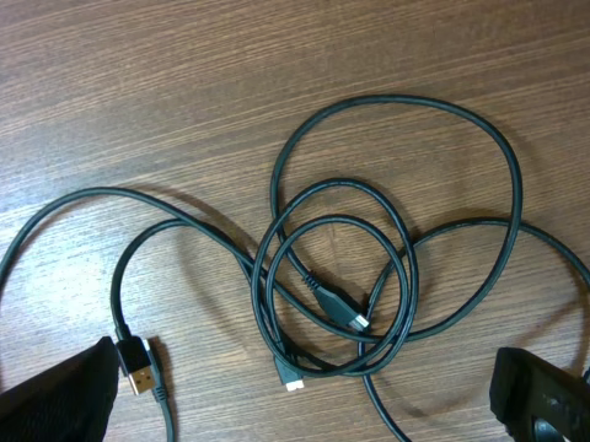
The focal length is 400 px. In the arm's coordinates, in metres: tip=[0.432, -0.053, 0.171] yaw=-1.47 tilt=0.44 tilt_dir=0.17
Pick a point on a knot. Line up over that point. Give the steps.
Knot: at (339, 270)
Where the gripper would land: (320, 274)
Gap right in the image ≈ 0.012 m
Gap up in the image ≈ 0.003 m
Image right, in the arm's axes = (cos(yaw), sin(yaw)) = (cos(-1.47), sin(-1.47)) = (0.101, -0.995)
Image up, in the arm's axes = (-sin(yaw), cos(yaw)) = (0.995, 0.101)
Move = gap right × image right + gap up × image up = 0.012 × (0.101, -0.995) + 0.003 × (0.995, 0.101) = (0.004, -0.012) m
New position = tip + move = (0.432, -0.053) + (0.004, -0.012) = (0.436, -0.065) m
Distance to move = √(0.004² + (-0.012)²) = 0.013 m
Lined up already (within 0.02 m)? 0.013 < 0.02, so yes
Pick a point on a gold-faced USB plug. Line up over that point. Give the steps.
Gold-faced USB plug: at (137, 364)
Where the gripper would land: (320, 274)
Gap right in the image ≈ -0.126 m
Gap up in the image ≈ -0.062 m
Image right, in the arm's axes = (cos(yaw), sin(yaw)) = (cos(-1.47), sin(-1.47)) = (0.101, -0.995)
Image up, in the arm's axes = (-sin(yaw), cos(yaw)) = (0.995, 0.101)
Move = gap right × image right + gap up × image up = -0.126 × (0.101, -0.995) + (-0.062) × (0.995, 0.101) = (-0.074, 0.119) m
New position = tip + move = (0.432, -0.053) + (-0.074, 0.119) = (0.358, 0.066) m
Distance to move = √((-0.074)² + 0.119²) = 0.140 m
Lined up already (within 0.02 m)? 0.140 ≥ 0.02, so no
